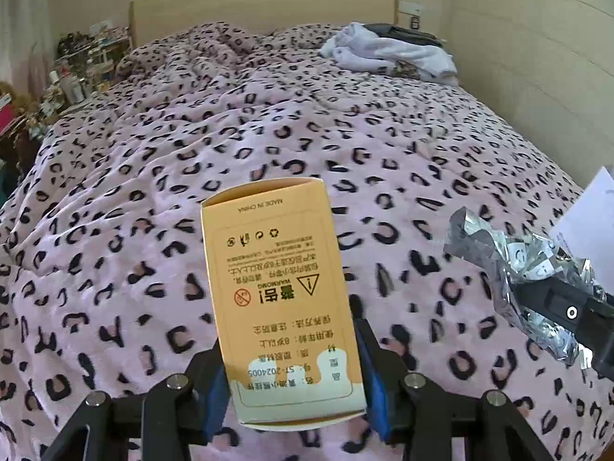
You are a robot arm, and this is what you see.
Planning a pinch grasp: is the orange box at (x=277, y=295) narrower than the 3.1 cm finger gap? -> Nope
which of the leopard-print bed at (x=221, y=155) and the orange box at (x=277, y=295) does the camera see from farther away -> The leopard-print bed is more distant.
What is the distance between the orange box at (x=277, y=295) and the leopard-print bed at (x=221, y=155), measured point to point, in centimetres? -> Estimated: 42.7 cm.
